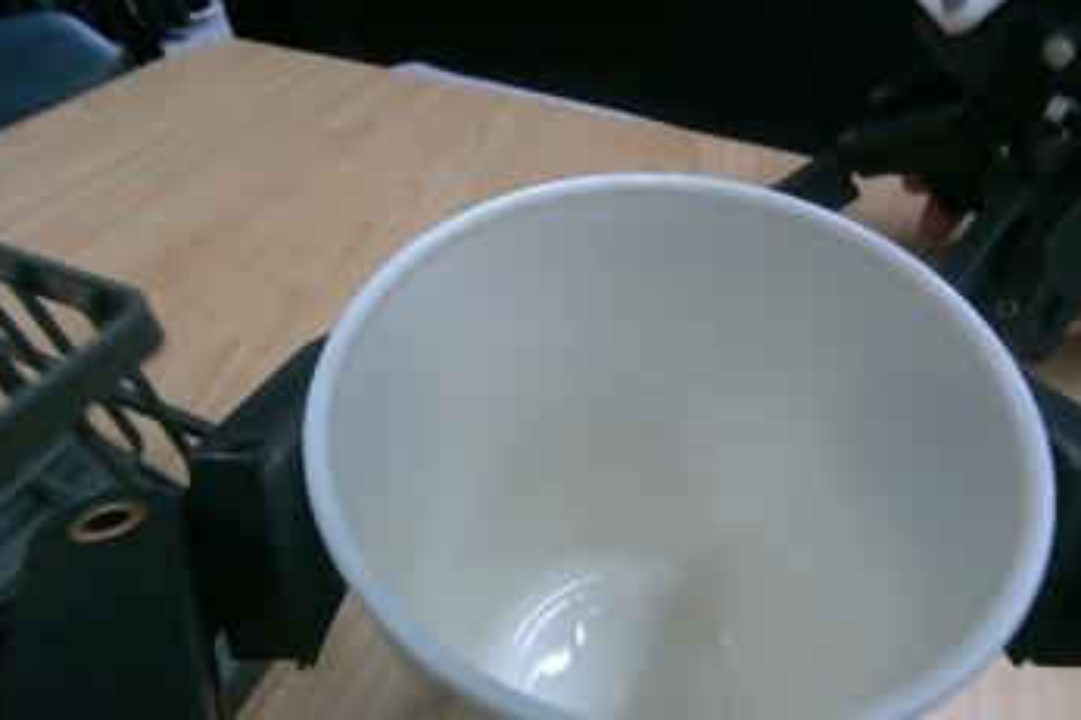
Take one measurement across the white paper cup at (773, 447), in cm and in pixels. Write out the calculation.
Actual span ≈ 7.0 cm
Edge pixels: (306, 447), (1045, 447)
Apparent span = 1045 − 306 = 739 px
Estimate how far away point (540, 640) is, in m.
0.12
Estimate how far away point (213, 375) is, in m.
0.24
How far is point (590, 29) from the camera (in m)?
1.11
